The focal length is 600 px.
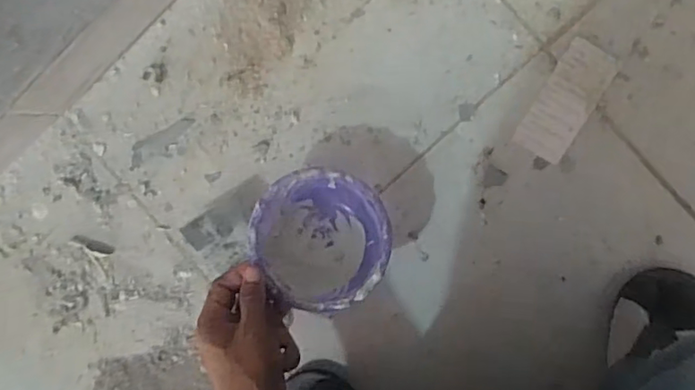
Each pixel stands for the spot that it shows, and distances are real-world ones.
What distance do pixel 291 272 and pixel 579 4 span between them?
1.233 ft

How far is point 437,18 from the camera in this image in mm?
578

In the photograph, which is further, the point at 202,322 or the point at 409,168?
the point at 409,168

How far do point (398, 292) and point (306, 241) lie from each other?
104 millimetres

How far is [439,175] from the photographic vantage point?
58.7 cm

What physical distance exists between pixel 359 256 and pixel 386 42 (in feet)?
0.69

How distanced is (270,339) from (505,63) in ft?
1.11

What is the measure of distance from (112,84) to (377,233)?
318 mm

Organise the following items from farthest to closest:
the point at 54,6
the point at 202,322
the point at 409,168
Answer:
the point at 409,168 > the point at 202,322 > the point at 54,6

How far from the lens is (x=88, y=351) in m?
0.65

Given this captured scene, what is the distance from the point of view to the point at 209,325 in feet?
1.73

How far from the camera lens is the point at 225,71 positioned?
60.3cm

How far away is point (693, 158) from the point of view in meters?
0.57

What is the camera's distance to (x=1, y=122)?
1.786 ft

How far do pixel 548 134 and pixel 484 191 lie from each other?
8.1 centimetres

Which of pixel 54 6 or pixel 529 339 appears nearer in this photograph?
pixel 54 6

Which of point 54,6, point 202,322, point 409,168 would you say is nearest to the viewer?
point 54,6

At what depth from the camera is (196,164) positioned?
61.6 cm

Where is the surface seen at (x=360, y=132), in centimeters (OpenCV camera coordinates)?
(1.3, -6.2, 59.5)

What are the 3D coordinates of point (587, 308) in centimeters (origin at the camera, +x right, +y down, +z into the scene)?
(22.8, 10.8, 57.2)

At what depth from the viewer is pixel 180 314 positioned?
629mm

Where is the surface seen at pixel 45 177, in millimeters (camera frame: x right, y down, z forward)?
(-318, -18, 630)

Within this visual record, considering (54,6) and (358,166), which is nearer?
(54,6)
